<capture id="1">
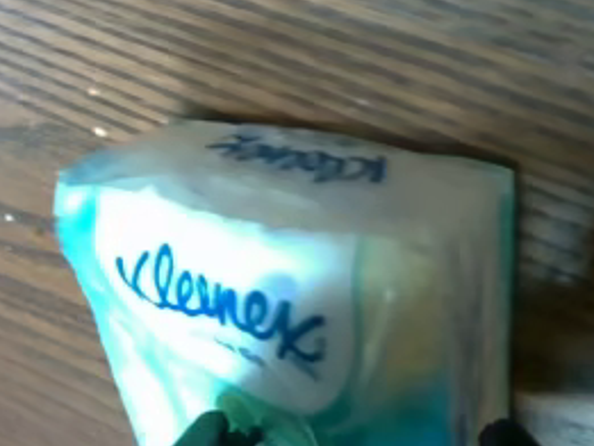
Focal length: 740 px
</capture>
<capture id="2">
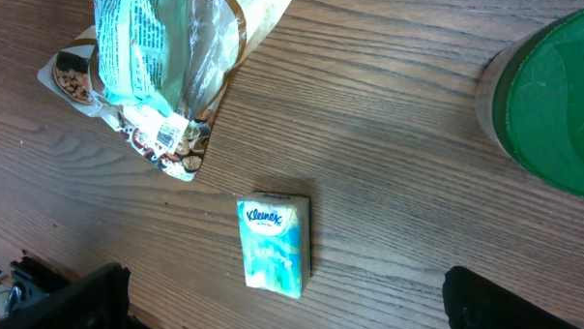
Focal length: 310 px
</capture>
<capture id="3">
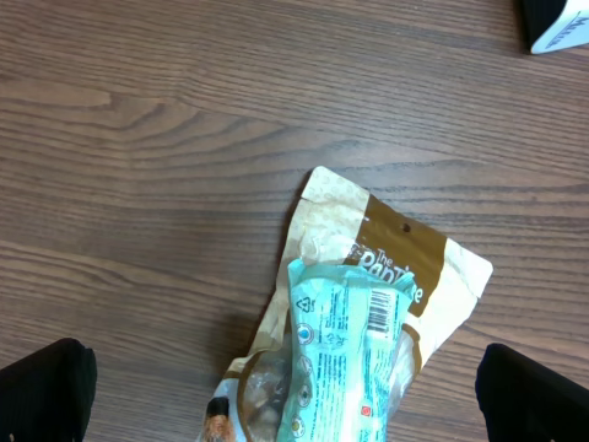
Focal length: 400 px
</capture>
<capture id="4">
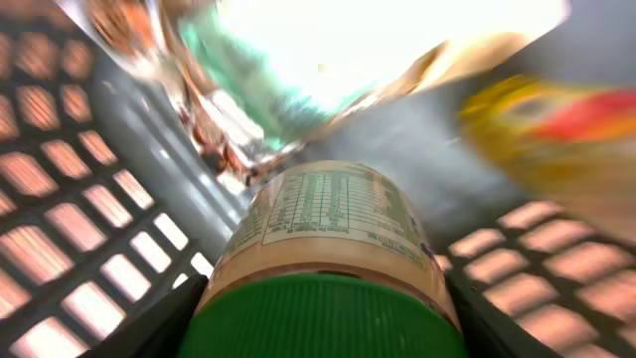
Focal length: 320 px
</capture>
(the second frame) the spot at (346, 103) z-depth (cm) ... 21.6
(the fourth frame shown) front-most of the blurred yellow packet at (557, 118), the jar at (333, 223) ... jar
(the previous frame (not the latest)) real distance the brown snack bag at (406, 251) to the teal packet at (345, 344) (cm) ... 7.6
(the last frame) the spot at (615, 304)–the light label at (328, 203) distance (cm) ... 14.8
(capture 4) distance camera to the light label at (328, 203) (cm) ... 8.5
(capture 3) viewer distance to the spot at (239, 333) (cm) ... 29.6
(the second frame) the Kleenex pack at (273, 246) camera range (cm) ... 23.4
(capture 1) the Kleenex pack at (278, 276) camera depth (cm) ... 7.8
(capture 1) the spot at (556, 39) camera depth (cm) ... 7.5
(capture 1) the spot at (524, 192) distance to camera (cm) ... 8.7
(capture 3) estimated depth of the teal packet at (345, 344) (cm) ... 24.0
